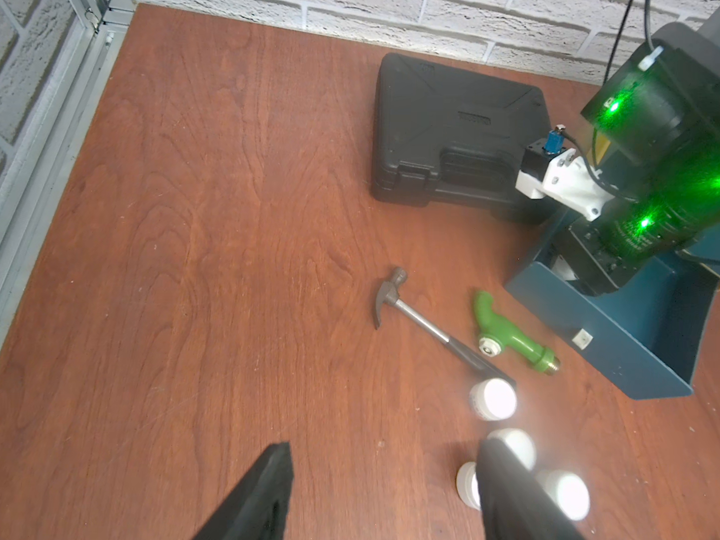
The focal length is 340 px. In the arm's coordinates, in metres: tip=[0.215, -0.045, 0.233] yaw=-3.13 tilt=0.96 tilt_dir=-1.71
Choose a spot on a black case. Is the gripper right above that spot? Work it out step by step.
Black case: pixel (460, 121)
Going straight down, the gripper lands at: (333, 447)
Gap right in the image ≈ 0.123 m
Gap up in the image ≈ 0.325 m
Image right, in the arm's axes = (cos(yaw), sin(yaw)) = (cos(-3.13), sin(-3.13)) = (-1.000, -0.012)
Image up, in the arm's axes = (-sin(yaw), cos(yaw)) = (0.012, -1.000)
Move = gap right × image right + gap up × image up = 0.123 × (-1.000, -0.012) + 0.325 × (0.012, -1.000) = (-0.119, -0.326) m
New position = tip + move = (0.215, -0.045) + (-0.119, -0.326) = (0.096, -0.371) m
Length of the move = √((-0.119)² + (-0.326)²) = 0.347 m
Lined up (within 0.02 m)? 0.347 ≥ 0.02, so no
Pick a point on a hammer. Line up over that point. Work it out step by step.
Hammer: pixel (386, 296)
Going straight down, the gripper lands at: (333, 447)
Gap right in the image ≈ 0.045 m
Gap up in the image ≈ 0.129 m
Image right, in the arm's axes = (cos(yaw), sin(yaw)) = (cos(-3.13), sin(-3.13)) = (-1.000, -0.012)
Image up, in the arm's axes = (-sin(yaw), cos(yaw)) = (0.012, -1.000)
Move = gap right × image right + gap up × image up = 0.045 × (-1.000, -0.012) + 0.129 × (0.012, -1.000) = (-0.043, -0.130) m
New position = tip + move = (0.215, -0.045) + (-0.043, -0.130) = (0.172, -0.175) m
Length of the move = √((-0.043)² + (-0.130)²) = 0.137 m
Lined up before the move (within 0.02 m)? 0.137 ≥ 0.02, so no
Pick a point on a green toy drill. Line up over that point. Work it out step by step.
Green toy drill: pixel (500, 332)
Going straight down, the gripper lands at: (333, 447)
Gap right in the image ≈ 0.166 m
Gap up in the image ≈ 0.100 m
Image right, in the arm's axes = (cos(yaw), sin(yaw)) = (cos(-3.13), sin(-3.13)) = (-1.000, -0.012)
Image up, in the arm's axes = (-sin(yaw), cos(yaw)) = (0.012, -1.000)
Move = gap right × image right + gap up × image up = 0.166 × (-1.000, -0.012) + 0.100 × (0.012, -1.000) = (-0.165, -0.102) m
New position = tip + move = (0.215, -0.045) + (-0.165, -0.102) = (0.050, -0.147) m
Length of the move = √((-0.165)² + (-0.102)²) = 0.194 m
Lined up before the move (within 0.02 m)? 0.194 ≥ 0.02, so no
